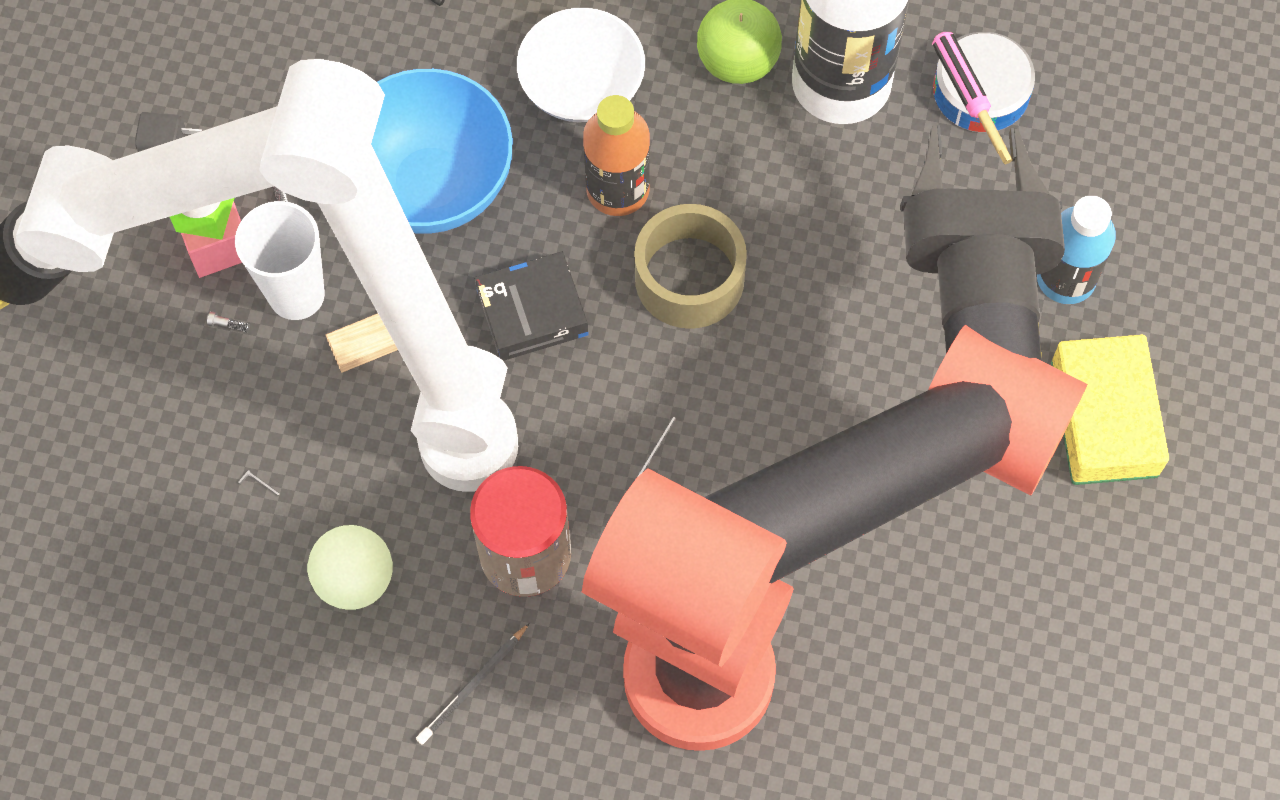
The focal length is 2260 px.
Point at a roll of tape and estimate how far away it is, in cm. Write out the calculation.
Pixel: (695, 228)
Edge pixels: (690, 204), (690, 328)
Span in the image = 328 - 204 = 124 px
Physical span ≈ 10.4 cm
Distance = focal length * physical span / span in the image = 2260 * 10.4 / 124 = 189.5 cm
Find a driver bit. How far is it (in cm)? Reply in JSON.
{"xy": [657, 446], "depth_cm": 186.1}
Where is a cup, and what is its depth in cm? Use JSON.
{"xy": [281, 250], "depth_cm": 188.8}
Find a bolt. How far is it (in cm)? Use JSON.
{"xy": [226, 322], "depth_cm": 189.7}
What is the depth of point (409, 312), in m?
1.571
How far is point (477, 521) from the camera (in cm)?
172.4
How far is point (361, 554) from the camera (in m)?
1.763
